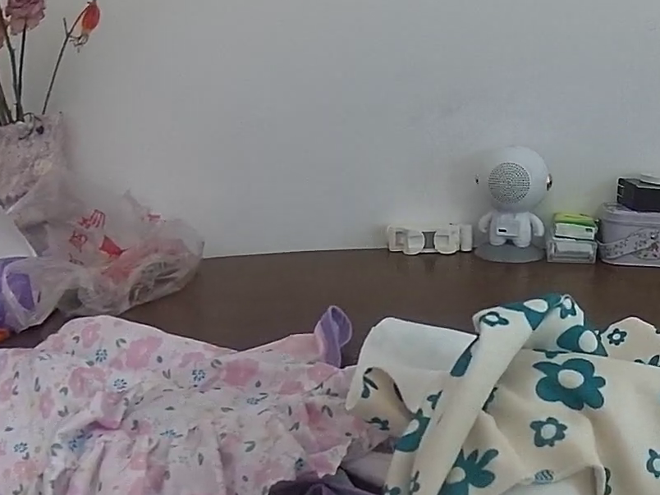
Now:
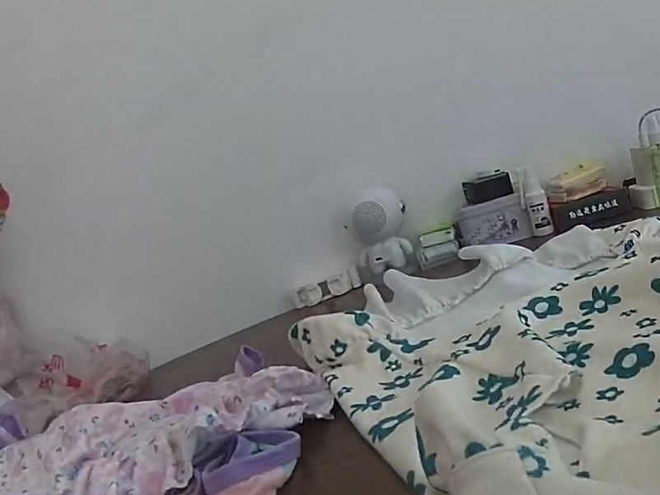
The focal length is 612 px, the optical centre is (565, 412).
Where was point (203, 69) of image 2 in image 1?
out of view
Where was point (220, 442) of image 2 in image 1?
[294, 483]
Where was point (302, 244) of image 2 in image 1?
[419, 180]
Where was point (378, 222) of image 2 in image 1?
[517, 191]
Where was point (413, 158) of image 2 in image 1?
[576, 130]
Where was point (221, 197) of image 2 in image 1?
[343, 95]
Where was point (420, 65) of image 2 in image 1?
[620, 32]
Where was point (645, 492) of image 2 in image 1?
out of view
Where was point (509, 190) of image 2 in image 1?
out of view
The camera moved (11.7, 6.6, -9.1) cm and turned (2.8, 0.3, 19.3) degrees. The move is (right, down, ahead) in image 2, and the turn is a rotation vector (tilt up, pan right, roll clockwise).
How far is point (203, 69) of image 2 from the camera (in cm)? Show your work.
Match in image 1: out of view, so can't triangulate
Depth by eye ≈ 64.7 cm
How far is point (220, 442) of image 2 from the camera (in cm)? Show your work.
Match in image 1: (294, 483)
Lens distortion: too large to triangulate
Depth by eye ≈ 34.1 cm
